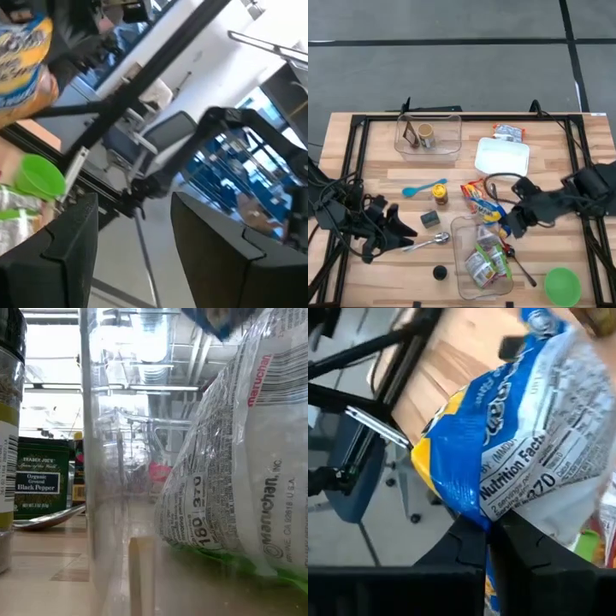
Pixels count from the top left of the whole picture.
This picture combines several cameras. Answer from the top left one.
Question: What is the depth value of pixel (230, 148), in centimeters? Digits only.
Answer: 503.7

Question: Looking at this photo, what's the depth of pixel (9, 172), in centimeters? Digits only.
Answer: 56.9

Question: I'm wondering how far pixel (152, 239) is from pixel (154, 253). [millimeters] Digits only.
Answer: 209

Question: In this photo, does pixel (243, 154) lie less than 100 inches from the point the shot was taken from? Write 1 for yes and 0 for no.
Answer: 0

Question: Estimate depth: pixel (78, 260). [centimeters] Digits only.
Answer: 6.7

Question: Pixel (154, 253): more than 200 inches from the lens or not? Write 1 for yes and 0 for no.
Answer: 0

